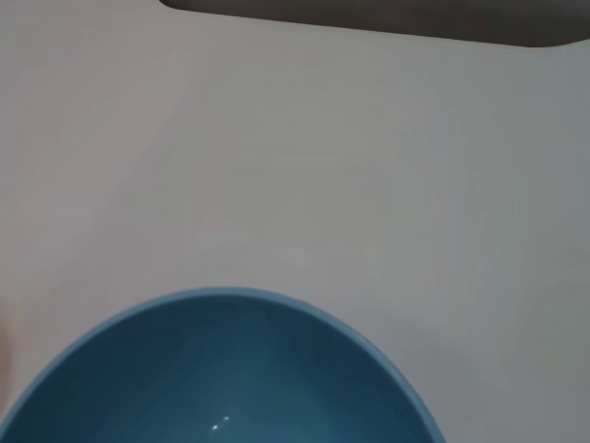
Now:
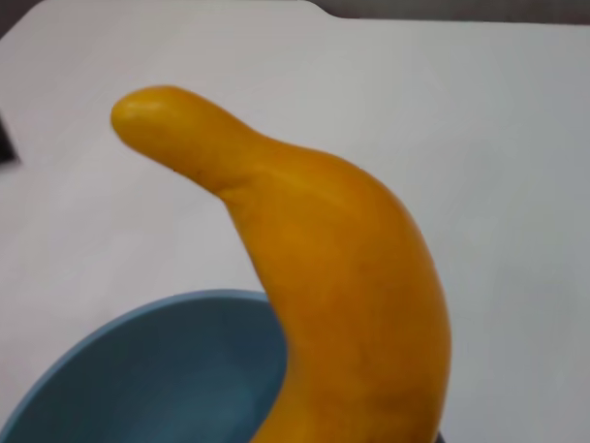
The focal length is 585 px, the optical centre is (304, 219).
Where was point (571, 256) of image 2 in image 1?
[349, 233]
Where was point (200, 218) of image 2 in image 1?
[10, 192]
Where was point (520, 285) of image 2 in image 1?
[304, 257]
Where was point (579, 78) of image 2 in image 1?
[380, 82]
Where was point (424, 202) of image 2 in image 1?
[233, 183]
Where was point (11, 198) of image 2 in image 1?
out of view
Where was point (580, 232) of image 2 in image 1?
[360, 212]
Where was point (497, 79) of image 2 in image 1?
[312, 78]
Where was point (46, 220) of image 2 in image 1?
out of view
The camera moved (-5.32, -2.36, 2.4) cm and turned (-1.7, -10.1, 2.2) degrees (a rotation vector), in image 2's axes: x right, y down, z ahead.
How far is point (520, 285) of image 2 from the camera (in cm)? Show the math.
Match in image 1: (304, 257)
Lens distortion: small
Corrected for the turn = (304, 257) rotated by (1.7, 10.1, -2.2) degrees = (409, 238)
Parallax in x = 409 - 520 = -111 px
Pixels from centre = 409 - 304 = 105 px
Depth = (focal length * move right - pixels from centre * move ahead) / parallax = (585 * (-5.32) - 105 * 2.4) / (-111) = (-3112.2 - 252) / (-111) = -3364.2 / (-111) = 30.3 cm
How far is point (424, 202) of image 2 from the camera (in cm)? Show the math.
Match in image 1: (233, 183)
Lens distortion: small
Corrected for the turn = (233, 183) rotated by (1.7, 10.1, -2.2) degrees = (335, 167)
Parallax in x = 335 - 424 = -89 px
Pixels from centre = 335 - 304 = 31 px
Depth = (focal length * move right - pixels from centre * move ahead) / parallax = (585 * (-5.32) - 31 * 2.4) / (-89) = (-3112.2 - 74.4) / (-89) = -3186.6 / (-89) = 35.8 cm
